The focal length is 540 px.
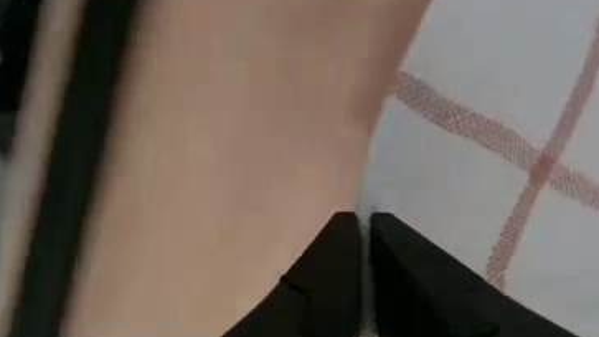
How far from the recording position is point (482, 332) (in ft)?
0.198

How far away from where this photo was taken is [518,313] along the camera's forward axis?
66 millimetres

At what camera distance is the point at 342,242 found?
89mm

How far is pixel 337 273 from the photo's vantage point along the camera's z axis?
0.253ft
